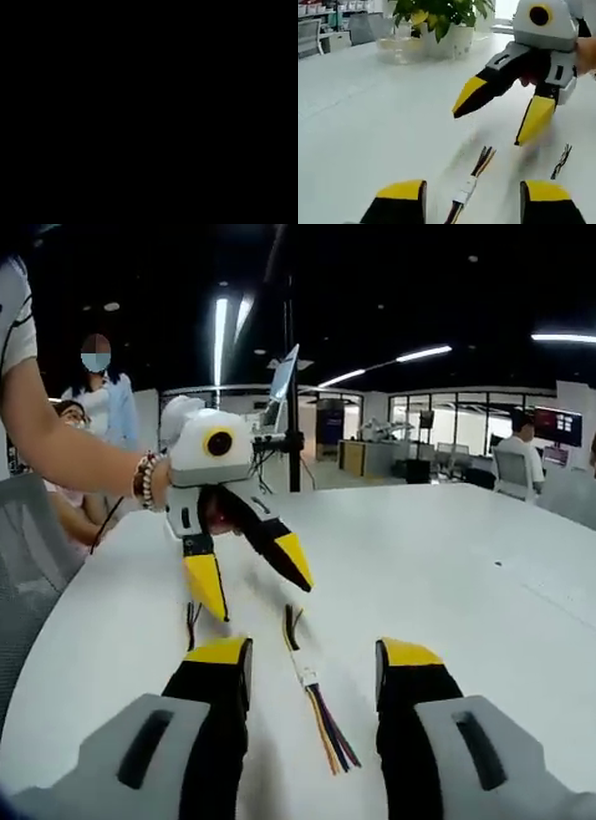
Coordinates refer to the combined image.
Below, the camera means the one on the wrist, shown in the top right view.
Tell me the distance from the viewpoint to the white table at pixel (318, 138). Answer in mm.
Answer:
252 millimetres or so.
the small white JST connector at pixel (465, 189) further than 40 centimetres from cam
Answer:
No
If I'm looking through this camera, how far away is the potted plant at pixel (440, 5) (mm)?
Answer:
It's roughly 574 millimetres from the lens.
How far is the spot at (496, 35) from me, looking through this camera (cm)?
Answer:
149.4 centimetres, roughly.
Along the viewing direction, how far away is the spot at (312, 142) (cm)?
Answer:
Roughly 24.2 centimetres.
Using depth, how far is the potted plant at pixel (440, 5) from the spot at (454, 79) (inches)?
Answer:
It's about 11.0 inches.
